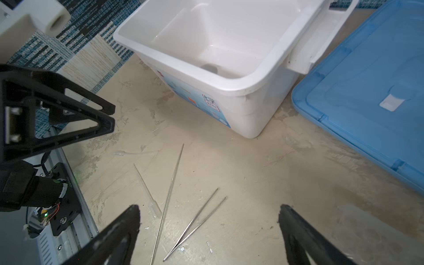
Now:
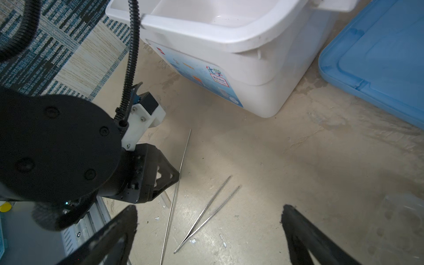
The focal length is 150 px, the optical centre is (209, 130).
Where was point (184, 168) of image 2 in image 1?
[176, 180]
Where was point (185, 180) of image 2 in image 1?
[176, 191]
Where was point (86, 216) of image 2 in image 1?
[69, 227]
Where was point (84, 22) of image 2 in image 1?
[82, 34]
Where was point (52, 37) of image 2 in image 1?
[47, 45]
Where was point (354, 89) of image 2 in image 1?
[317, 120]
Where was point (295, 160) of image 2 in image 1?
[272, 176]
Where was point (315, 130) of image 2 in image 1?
[288, 151]
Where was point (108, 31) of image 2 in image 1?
[105, 44]
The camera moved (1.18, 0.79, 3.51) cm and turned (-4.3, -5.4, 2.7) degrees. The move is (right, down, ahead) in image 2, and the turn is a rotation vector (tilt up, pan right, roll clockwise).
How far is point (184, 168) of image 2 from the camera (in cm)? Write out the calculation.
In image 1: (176, 180)
Lens distortion: small
With the camera's turn undone = (176, 180) rotated by (4.3, 5.4, -2.7) degrees = (193, 168)
Shift in x = 193 − 184 = 9 px, too small to triangulate
Depth ≈ 28.1 cm
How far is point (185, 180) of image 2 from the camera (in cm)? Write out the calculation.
In image 1: (176, 191)
Lens distortion: small
With the camera's turn undone = (176, 191) rotated by (4.3, 5.4, -2.7) degrees = (194, 179)
Shift in x = 194 − 185 = 9 px, too small to triangulate
Depth ≈ 27.2 cm
